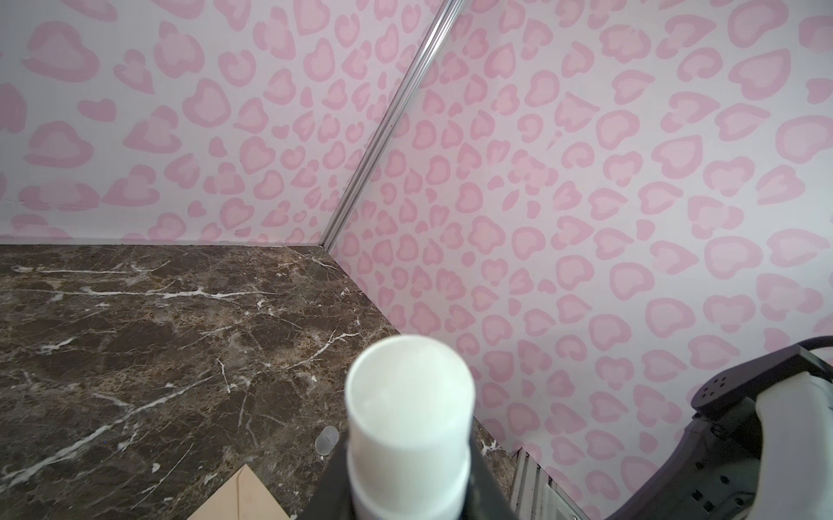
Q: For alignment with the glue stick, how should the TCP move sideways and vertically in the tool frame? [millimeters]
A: Right 1 millimeter / up 40 millimeters
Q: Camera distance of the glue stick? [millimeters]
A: Approximately 55 millimeters
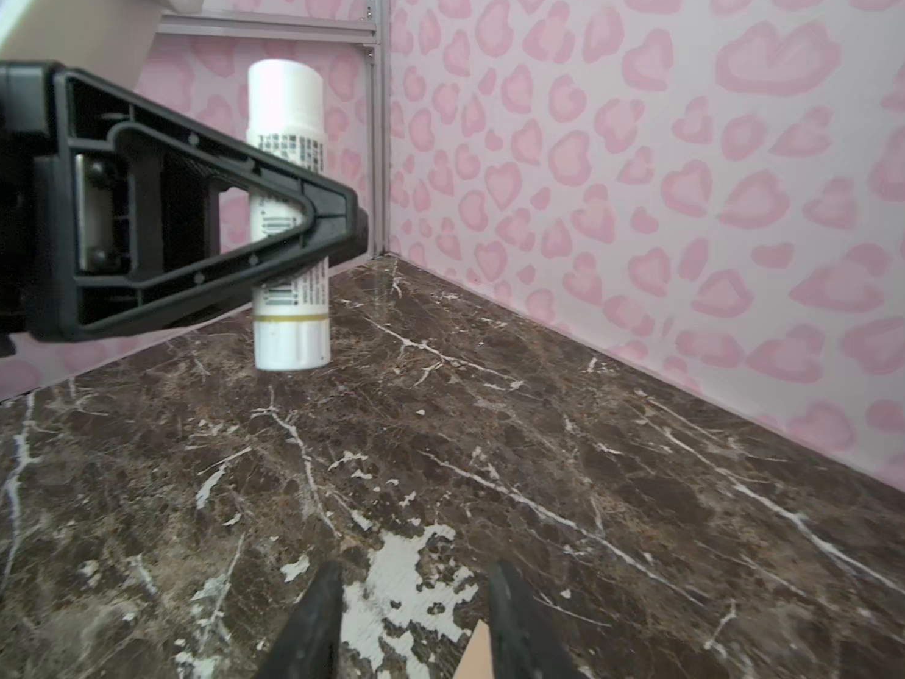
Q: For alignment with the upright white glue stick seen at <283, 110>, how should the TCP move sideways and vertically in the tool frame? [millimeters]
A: Left 38 millimeters / up 83 millimeters
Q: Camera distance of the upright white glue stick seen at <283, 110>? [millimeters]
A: Approximately 126 millimeters
